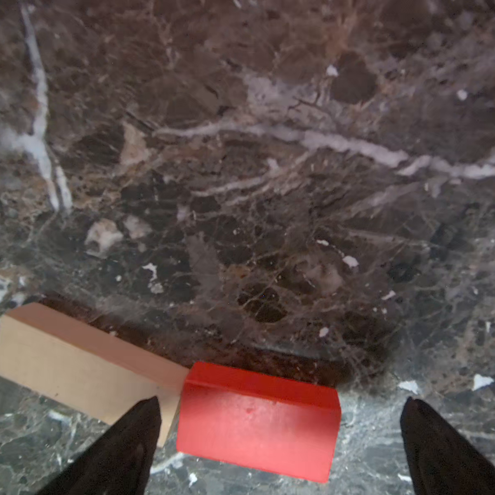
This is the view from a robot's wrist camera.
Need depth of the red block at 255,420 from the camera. about 0.104 m
